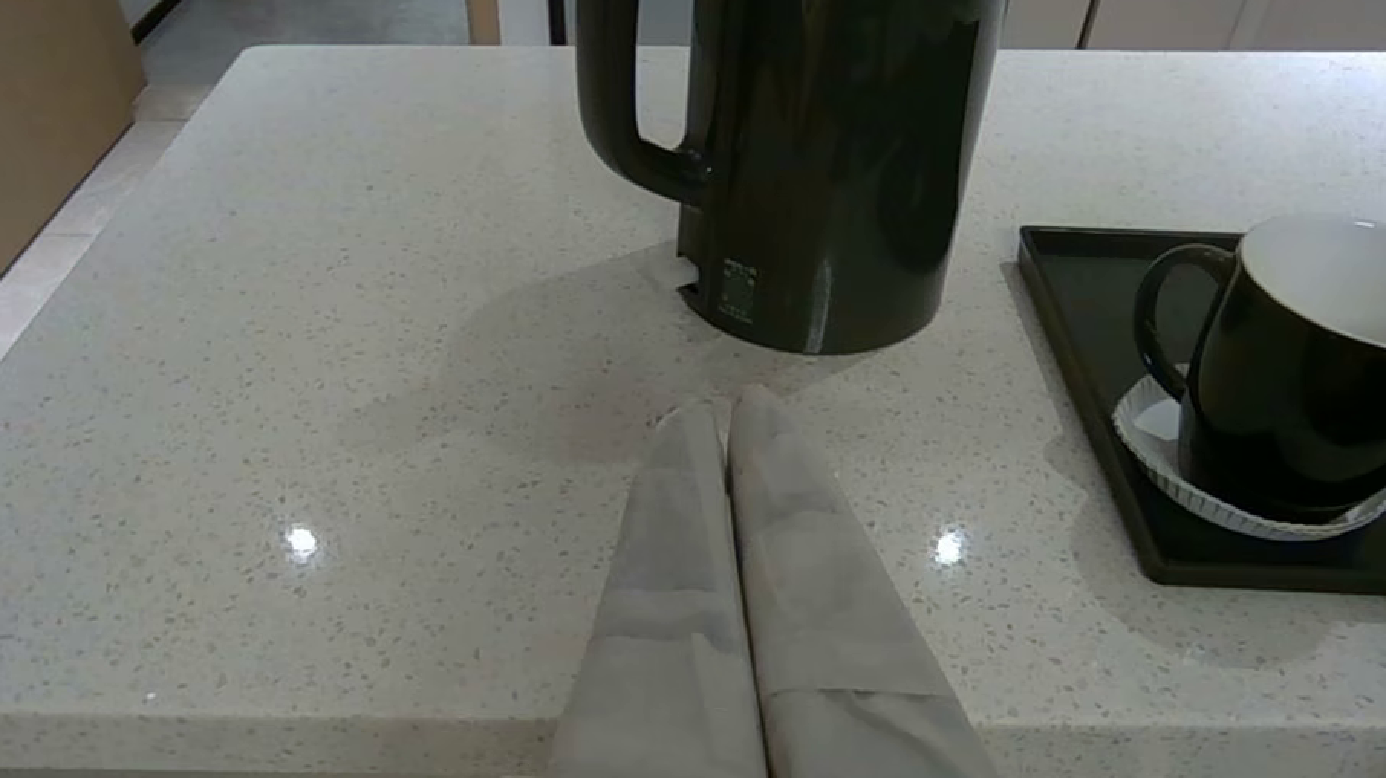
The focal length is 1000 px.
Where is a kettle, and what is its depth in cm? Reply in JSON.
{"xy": [829, 126], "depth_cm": 41.2}
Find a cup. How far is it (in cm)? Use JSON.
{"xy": [1334, 353], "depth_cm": 32.7}
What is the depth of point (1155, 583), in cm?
38.2
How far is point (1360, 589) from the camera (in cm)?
37.3
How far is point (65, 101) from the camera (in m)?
2.49
